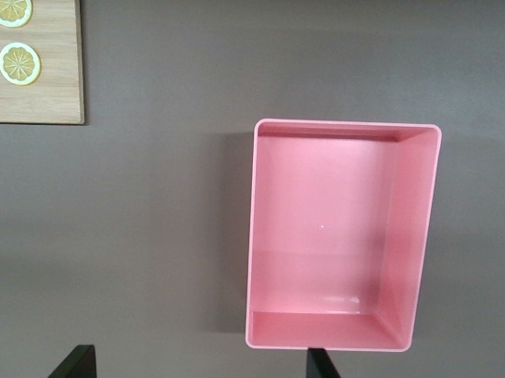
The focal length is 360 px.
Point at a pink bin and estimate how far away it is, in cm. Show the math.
Position in the image: (344, 189)
Edge pixels: (250, 232), (426, 240)
Span in the image = √((426 − 250)² + (240 − 232)²) = 176 px
Actual span ≈ 25.6 cm
Depth = focal length × actual span / span in the image = 360 × 25.6 / 176 = 52.4 cm
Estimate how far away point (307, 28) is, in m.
0.524
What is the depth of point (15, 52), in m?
0.520
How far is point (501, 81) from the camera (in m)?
0.537
